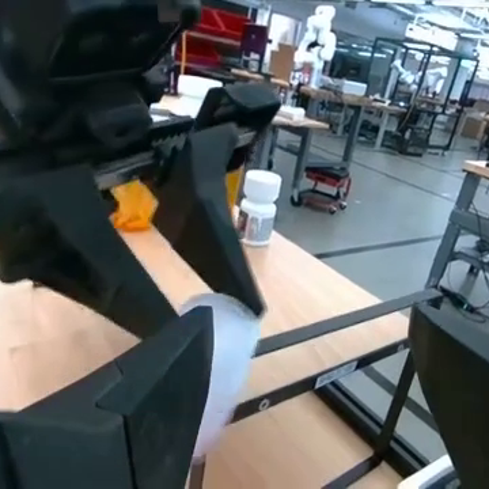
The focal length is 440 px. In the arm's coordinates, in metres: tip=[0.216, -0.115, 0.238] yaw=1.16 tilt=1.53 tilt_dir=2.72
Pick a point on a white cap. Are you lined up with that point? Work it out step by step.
White cap: pixel (261, 188)
Where the gripper would land if lowered vertically: below the picture
Offset right in the picture ~ -0.008 m
Offset up in the picture ~ 0.303 m
Picture right, in the arm's axes = (cos(yaw), sin(yaw)) = (cos(1.16), sin(1.16)) = (0.399, 0.917)
Picture up, in the arm's axes = (-sin(yaw), cos(yaw)) = (-0.917, 0.399)
Move = offset right * picture right + offset up * picture up = -0.008 * (0.399, 0.917) + 0.303 * (-0.917, 0.399) = (-0.281, 0.114) m
Goal = tip + move = (0.216, -0.115) + (-0.281, 0.114) = (-0.065, -0.001) m
Distance to move = sqrt((-0.281)**2 + 0.114**2) = 0.303 m
Lined up (within 0.02 m)? 0.303 >= 0.02, so no
